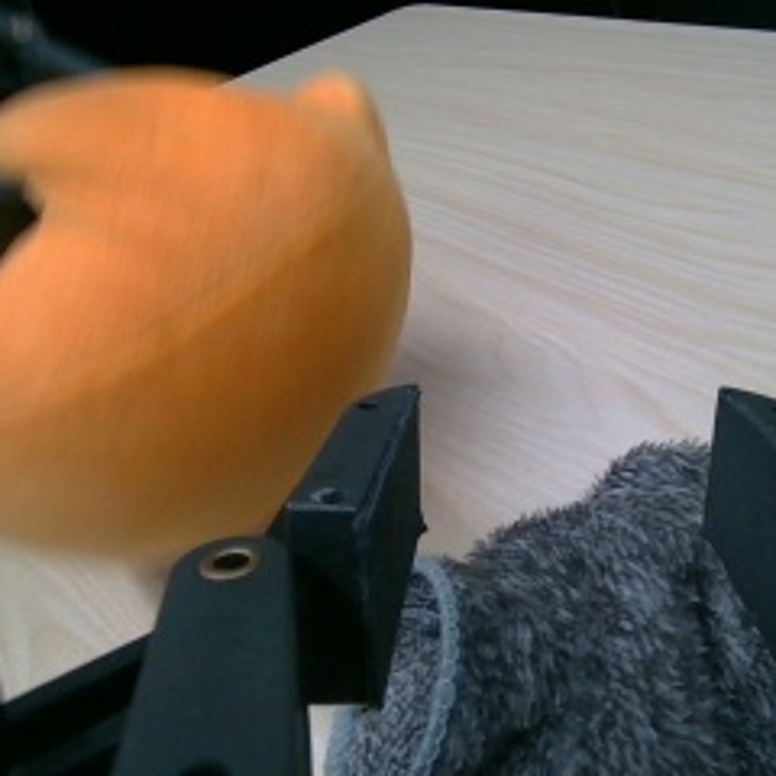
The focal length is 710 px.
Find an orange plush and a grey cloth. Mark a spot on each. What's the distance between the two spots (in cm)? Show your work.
Orange plush: at (153, 292), depth ≈ 14.3 cm
Grey cloth: at (622, 645), depth ≈ 14.3 cm
Offset across the image ≈ 11.9 cm
Depth offset = 14.3 - 14.3 = 0.0 cm
Total distance = sqrt(offset across the image^2 + depth offset^2) = sqrt(11.9^2 + 0.0^2) = 11.9 cm
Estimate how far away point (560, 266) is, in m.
0.310
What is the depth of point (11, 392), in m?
0.137
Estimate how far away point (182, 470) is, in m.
0.151
